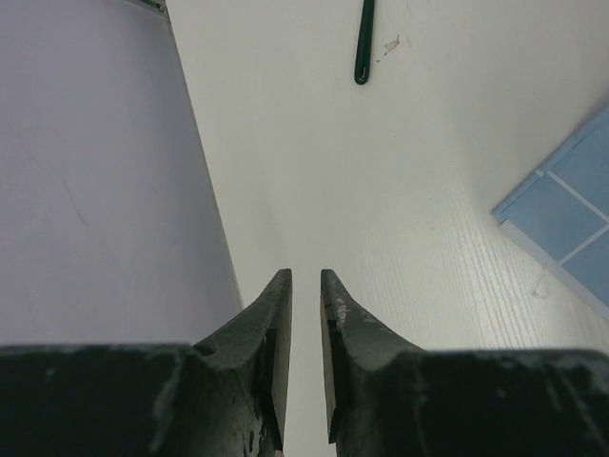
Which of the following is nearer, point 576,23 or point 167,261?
point 576,23

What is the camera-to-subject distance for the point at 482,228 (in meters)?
0.310

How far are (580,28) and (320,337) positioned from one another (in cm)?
35.4

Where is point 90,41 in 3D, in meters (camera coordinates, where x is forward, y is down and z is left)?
(0.450, -0.229, 0.269)

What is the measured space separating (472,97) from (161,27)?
466mm

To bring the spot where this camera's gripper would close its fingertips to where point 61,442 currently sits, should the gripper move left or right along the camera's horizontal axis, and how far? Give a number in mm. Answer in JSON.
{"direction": "left", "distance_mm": 17}

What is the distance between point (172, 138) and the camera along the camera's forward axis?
1.694ft

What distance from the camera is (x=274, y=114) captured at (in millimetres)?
413

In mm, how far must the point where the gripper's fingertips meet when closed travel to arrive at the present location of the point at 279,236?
281

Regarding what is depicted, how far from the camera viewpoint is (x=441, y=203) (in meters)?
0.326

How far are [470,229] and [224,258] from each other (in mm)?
345

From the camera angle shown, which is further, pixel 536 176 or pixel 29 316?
pixel 29 316

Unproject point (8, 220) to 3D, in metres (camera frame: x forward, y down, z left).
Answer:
(0.343, -0.007, 0.282)

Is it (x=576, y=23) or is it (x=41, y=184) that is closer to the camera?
(x=576, y=23)

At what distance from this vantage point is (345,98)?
365 millimetres

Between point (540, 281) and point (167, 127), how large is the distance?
478 mm

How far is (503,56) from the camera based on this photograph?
28.8 cm

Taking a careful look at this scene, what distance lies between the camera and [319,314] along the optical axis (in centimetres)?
41.0

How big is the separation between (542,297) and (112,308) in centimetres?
41.5

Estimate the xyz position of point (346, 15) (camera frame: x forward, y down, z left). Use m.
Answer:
(0.355, -0.204, -0.035)

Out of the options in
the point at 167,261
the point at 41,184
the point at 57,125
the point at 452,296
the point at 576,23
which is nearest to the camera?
the point at 576,23

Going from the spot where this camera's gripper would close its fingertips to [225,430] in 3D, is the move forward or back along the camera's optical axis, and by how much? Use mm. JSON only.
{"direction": "back", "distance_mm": 101}

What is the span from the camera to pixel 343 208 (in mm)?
379

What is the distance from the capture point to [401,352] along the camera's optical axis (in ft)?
0.230

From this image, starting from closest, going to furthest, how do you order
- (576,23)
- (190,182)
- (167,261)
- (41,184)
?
1. (576,23)
2. (41,184)
3. (167,261)
4. (190,182)

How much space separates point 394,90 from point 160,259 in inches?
13.15

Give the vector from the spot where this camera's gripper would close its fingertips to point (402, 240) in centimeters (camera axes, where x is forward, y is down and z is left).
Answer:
(20.0, -0.7, -8.9)
